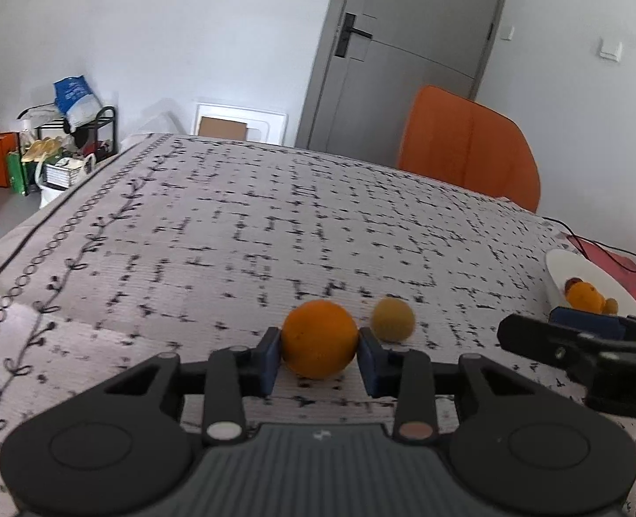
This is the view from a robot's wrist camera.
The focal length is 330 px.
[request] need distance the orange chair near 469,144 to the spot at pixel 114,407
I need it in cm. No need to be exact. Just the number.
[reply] 88
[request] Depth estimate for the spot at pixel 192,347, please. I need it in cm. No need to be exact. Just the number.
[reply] 16
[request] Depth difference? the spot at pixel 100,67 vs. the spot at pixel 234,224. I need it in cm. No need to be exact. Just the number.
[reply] 97
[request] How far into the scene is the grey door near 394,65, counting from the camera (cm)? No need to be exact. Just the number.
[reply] 140
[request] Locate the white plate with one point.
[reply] 587,271
